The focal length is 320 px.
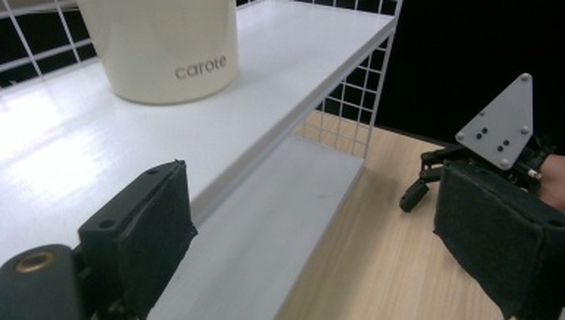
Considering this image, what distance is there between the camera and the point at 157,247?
0.247ft

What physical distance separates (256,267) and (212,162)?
196mm

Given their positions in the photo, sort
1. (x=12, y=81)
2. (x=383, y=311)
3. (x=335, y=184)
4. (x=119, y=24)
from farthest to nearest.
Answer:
(x=12, y=81), (x=335, y=184), (x=383, y=311), (x=119, y=24)

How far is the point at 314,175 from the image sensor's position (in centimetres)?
40.4

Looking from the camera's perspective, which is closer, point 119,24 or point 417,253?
point 119,24

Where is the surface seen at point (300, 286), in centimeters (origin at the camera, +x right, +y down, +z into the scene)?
(1.7, 12.1, 30.4)

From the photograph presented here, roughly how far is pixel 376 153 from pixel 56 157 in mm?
404

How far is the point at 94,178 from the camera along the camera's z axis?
0.127 meters

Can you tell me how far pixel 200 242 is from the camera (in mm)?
324

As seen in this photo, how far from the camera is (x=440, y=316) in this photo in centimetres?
28.6

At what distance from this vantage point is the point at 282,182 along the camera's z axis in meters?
0.393

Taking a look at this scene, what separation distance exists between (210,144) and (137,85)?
5.6 centimetres

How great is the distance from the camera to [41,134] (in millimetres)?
150

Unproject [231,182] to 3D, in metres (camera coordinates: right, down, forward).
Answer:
(-0.022, 0.010, 0.137)

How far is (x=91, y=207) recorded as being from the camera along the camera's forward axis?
4.53 inches

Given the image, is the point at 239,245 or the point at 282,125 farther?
the point at 239,245

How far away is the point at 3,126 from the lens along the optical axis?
0.510ft

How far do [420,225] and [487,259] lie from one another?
0.314m

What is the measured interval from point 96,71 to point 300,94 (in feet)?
0.440

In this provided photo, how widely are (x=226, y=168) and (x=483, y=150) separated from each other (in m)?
0.259

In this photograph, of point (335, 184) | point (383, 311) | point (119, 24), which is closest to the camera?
point (119, 24)

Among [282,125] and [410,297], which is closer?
[282,125]

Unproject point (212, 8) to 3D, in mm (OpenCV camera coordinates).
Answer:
(-35, -74, 155)
